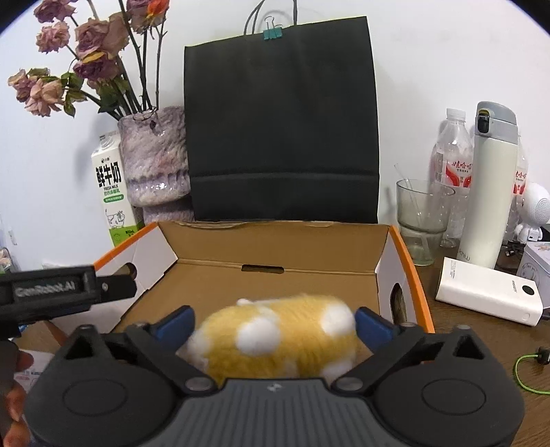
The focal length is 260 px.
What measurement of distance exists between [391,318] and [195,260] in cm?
28.1

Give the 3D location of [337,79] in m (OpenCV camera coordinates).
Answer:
(0.070, -0.194, 0.241)

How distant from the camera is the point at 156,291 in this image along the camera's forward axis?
1.048 ft

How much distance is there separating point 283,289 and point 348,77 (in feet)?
0.869

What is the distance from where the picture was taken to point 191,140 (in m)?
0.318

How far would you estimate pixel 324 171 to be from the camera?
0.296 meters

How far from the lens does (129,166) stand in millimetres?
337

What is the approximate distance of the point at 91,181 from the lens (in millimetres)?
527

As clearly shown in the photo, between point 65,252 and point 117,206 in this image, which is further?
point 65,252

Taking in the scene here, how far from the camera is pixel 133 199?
1.178 feet

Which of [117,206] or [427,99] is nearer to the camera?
[427,99]

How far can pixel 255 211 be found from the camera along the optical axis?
13.52 inches

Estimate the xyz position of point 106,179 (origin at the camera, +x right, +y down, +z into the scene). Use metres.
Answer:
(-0.316, -0.128, 0.387)

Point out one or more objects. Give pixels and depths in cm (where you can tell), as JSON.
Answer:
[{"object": "plush", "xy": [275, 339]}, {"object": "open box", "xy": [275, 251], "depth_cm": 33.7}]

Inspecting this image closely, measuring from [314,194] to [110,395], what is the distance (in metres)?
0.301

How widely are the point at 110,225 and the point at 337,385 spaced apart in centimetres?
51.3

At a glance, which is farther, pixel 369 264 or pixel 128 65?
pixel 128 65

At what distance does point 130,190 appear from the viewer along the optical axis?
0.359 meters
